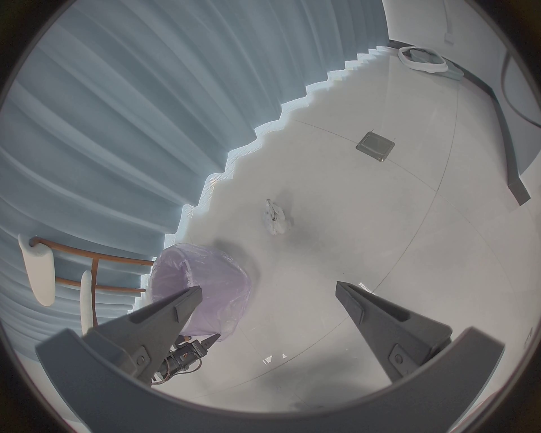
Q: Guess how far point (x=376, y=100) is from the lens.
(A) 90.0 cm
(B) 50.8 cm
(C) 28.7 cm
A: B
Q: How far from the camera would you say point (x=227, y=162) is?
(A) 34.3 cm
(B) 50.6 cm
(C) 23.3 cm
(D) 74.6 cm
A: D
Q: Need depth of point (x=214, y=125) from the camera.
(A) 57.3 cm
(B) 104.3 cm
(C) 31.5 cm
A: A
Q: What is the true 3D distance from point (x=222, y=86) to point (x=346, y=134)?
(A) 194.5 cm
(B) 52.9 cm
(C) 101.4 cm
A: B
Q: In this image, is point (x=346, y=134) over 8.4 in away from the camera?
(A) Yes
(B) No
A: A
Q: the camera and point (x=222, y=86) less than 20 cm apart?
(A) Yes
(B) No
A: B
